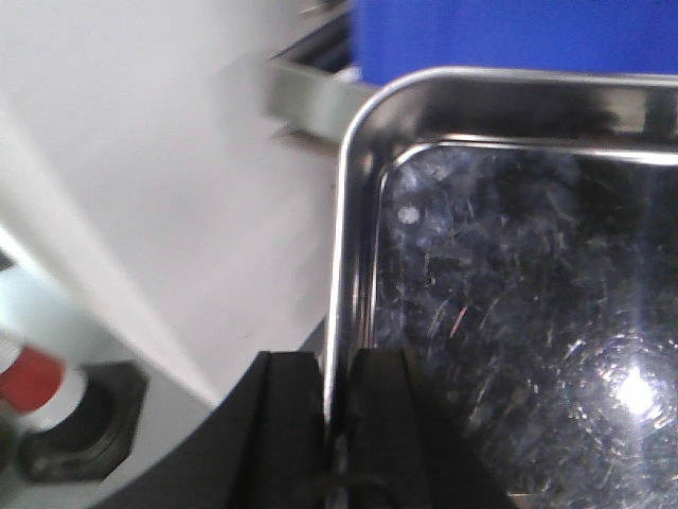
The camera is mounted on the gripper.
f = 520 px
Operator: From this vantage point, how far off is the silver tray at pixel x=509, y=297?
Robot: 6 in.
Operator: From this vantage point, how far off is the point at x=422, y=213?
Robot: 6 in.
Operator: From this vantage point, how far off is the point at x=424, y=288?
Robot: 6 in.
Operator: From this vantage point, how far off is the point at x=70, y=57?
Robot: 21 in.
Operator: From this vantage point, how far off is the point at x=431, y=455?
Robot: 3 in.
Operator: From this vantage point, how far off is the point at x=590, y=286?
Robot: 6 in.
